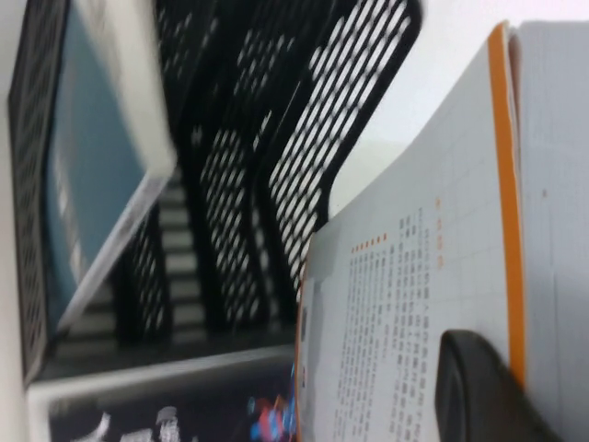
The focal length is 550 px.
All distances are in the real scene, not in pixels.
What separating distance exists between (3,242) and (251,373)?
24.2 centimetres

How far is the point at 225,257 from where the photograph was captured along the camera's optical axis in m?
0.559

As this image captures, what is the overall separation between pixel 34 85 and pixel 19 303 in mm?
181

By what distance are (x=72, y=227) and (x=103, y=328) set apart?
0.127 meters

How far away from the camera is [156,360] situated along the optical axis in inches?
17.09

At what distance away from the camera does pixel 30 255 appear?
0.456 metres

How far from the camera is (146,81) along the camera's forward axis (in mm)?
263

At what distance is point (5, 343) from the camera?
441mm

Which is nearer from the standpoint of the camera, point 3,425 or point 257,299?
point 3,425

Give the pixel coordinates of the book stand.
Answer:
(276, 138)

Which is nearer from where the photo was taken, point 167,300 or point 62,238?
point 62,238

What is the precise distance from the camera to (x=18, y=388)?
431 millimetres

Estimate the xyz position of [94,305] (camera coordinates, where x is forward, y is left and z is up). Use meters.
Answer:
(0.469, 0.170, -0.070)

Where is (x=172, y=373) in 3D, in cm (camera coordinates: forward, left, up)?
(44.9, 10.0, -12.2)

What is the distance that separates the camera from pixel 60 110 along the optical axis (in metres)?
0.390

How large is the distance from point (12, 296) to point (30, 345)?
0.051m

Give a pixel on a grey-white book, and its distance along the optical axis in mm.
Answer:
(101, 157), 311 mm

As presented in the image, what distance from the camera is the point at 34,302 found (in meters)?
0.435
